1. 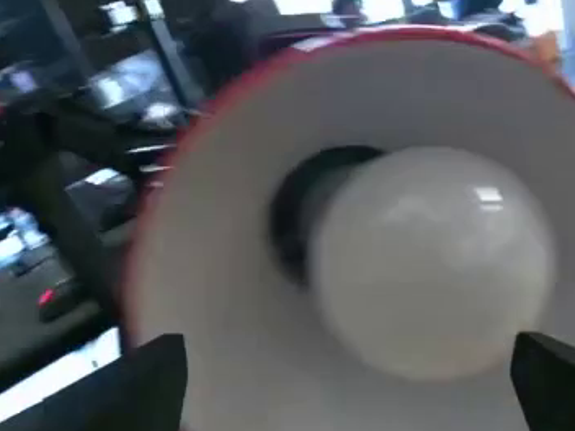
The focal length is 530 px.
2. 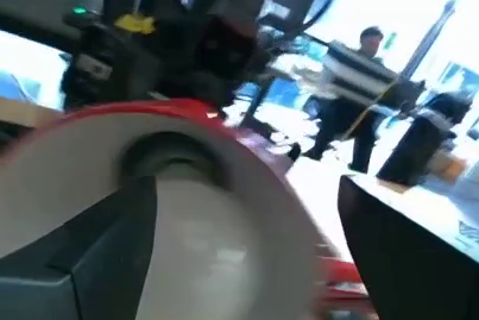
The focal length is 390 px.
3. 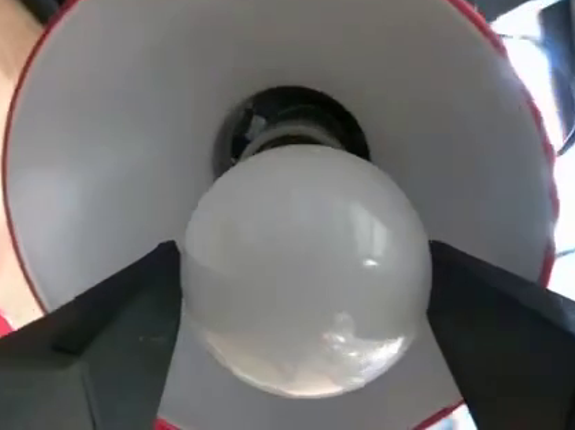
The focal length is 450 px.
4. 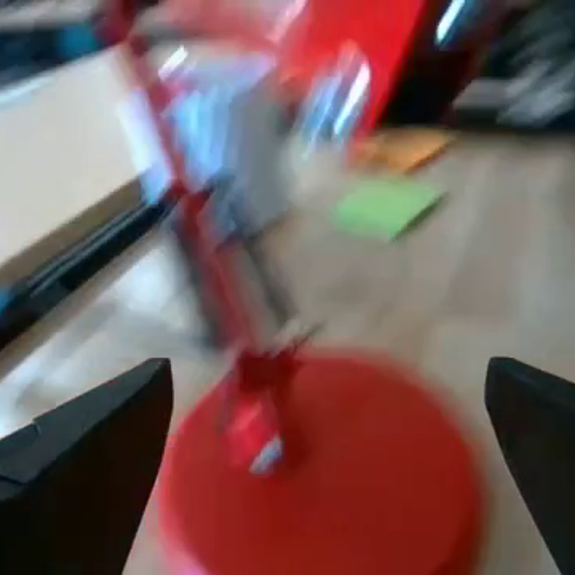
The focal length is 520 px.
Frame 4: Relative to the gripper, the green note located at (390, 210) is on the right.
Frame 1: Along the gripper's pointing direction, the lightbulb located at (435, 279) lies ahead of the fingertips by 26 mm.
